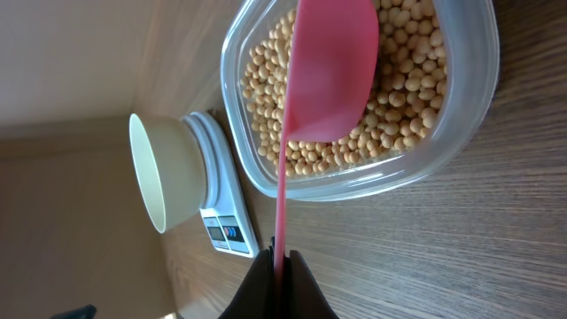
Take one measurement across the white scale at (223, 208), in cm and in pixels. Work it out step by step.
Real size ≈ 21.2 cm
Edge pixels: (195, 113), (236, 255)
Size in pixels = √((236 - 195)² + (255 - 113)²) = 148 px
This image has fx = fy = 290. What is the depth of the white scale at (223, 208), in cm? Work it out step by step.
Distance = focal length · real size / size in pixels = 290 · 21.2 / 148 = 41.5 cm
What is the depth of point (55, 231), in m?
0.918
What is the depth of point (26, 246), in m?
0.871
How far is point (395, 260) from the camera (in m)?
0.203
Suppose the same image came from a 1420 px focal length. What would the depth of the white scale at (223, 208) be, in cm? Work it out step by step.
Distance = focal length · real size / size in pixels = 1420 · 21.2 / 148 = 203.4 cm
